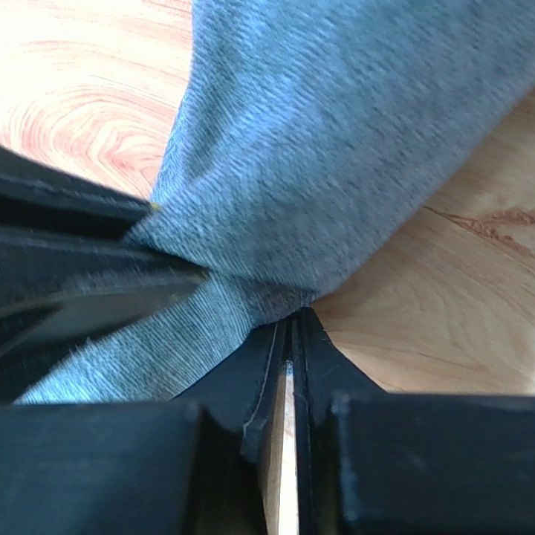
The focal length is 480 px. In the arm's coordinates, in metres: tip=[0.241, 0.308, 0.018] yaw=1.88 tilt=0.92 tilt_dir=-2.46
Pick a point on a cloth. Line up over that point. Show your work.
Cloth: pixel (349, 93)
Spot straight below the gripper: (286, 320)
Offset right in the image ~ 0.038 m
Offset up in the image ~ 0.051 m
Image right, in the arm's axes = (cos(yaw), sin(yaw)) = (cos(1.88), sin(1.88)) = (-0.304, 0.953)
Image up, in the arm's axes = (-sin(yaw), cos(yaw)) = (-0.953, -0.304)
Move = offset right * image right + offset up * image up = 0.038 * (-0.304, 0.953) + 0.051 * (-0.953, -0.304) = (-0.060, 0.021) m
New position = tip + move = (0.241, 0.308) + (-0.060, 0.021) = (0.181, 0.329) m
Length of the move = sqrt((-0.060)**2 + 0.021**2) = 0.064 m
Already lined up (within 0.02 m)? 0.064 >= 0.02, so no
